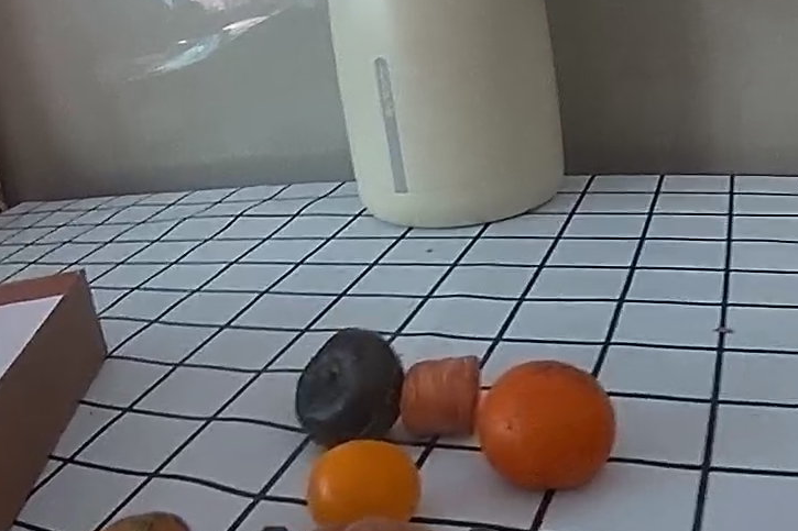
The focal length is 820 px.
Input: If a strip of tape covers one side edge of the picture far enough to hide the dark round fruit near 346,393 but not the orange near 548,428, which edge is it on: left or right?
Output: left
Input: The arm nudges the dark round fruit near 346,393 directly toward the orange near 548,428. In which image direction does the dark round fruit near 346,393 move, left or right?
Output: right
